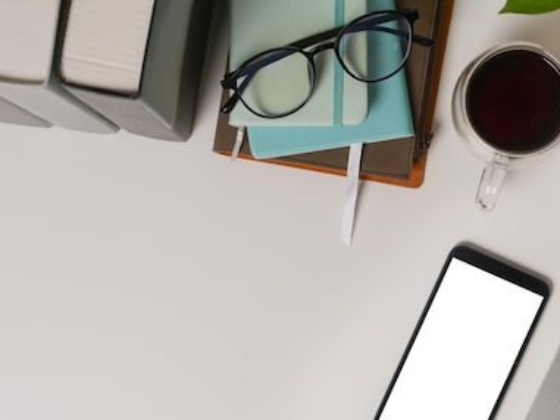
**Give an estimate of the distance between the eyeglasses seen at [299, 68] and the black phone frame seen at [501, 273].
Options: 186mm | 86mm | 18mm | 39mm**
186mm

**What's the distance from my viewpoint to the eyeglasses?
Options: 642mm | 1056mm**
642mm

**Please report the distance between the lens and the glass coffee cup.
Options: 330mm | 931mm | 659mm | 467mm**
659mm

